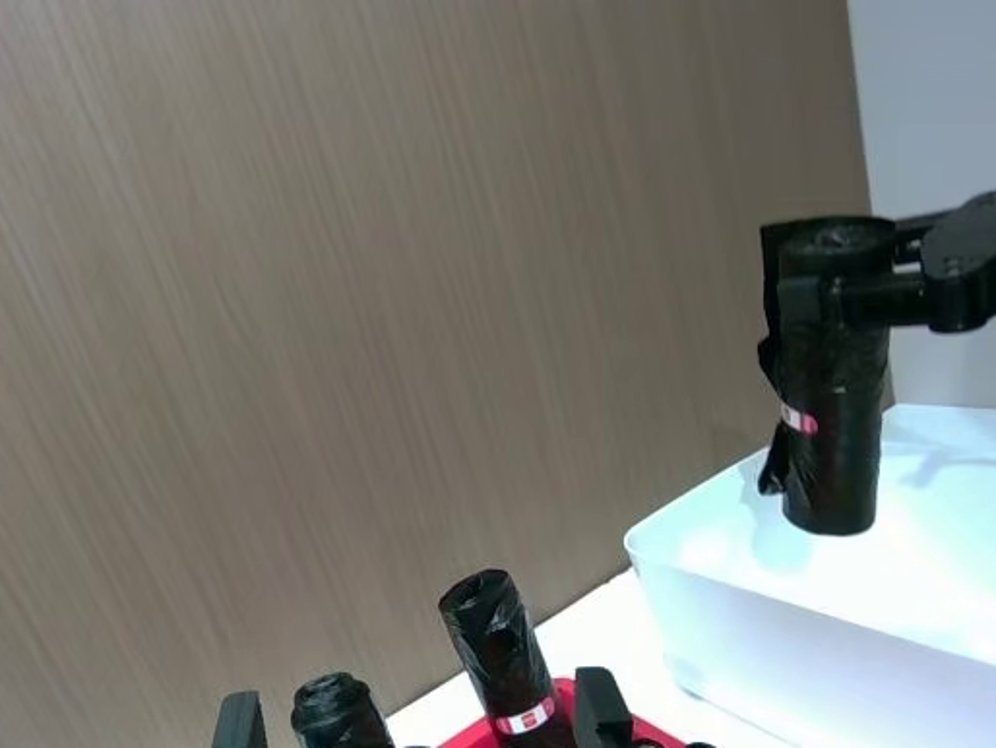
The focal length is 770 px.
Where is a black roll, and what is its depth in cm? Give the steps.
Pixel: (485, 611)
Edges: (492, 725), (555, 698)
Apparent size = sqrt((555 - 492)^2 + (725 - 698)^2) = 69 px
Actual size: about 3.7 cm
Depth = focal length * actual size / apparent size = 770 * 3.7 / 69 = 41.3 cm
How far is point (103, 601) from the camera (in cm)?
50.6
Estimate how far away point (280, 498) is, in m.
0.552
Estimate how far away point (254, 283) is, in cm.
52.7
